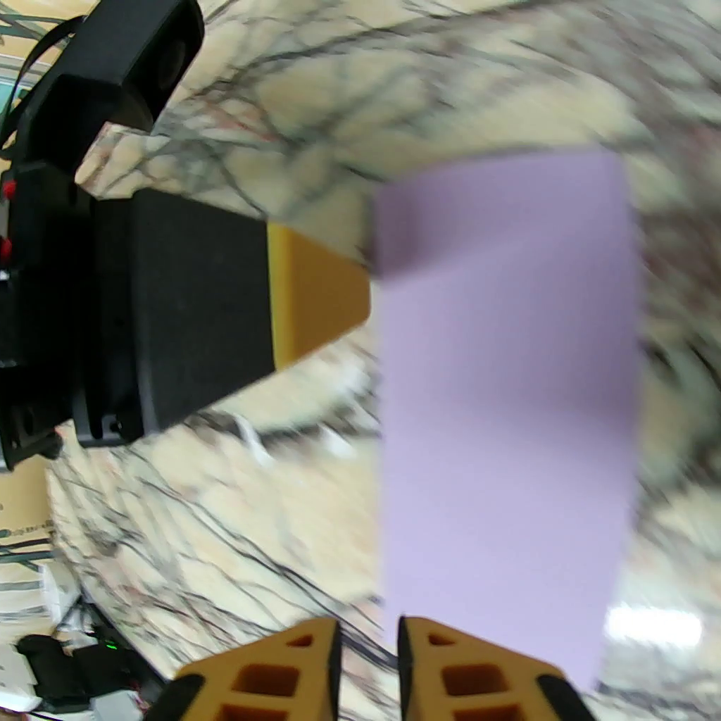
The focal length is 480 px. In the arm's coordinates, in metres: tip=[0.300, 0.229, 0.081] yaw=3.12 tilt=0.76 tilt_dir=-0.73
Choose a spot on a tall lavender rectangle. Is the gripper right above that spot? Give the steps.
Tall lavender rectangle: at (509, 389)
Where the gripper would land: (520, 501)
Gap right in the image ≈ -0.005 m
Gap up in the image ≈ 0.040 m
Image right, in the arm's axes = (cos(yaw), sin(yaw)) = (cos(3.12), sin(3.12)) = (-1.000, 0.022)
Image up, in the arm's axes = (-sin(yaw), cos(yaw)) = (-0.022, -1.000)
Move = gap right × image right + gap up × image up = -0.005 × (-1.000, 0.022) + 0.040 × (-0.022, -1.000) = (0.004, -0.040) m
New position = tip + move = (0.300, 0.229) + (0.004, -0.040) = (0.304, 0.189) m
Length of the move = √(0.004² + (-0.040)²) = 0.040 m
Lined up (within 0.02 m)? 0.040 ≥ 0.02, so no
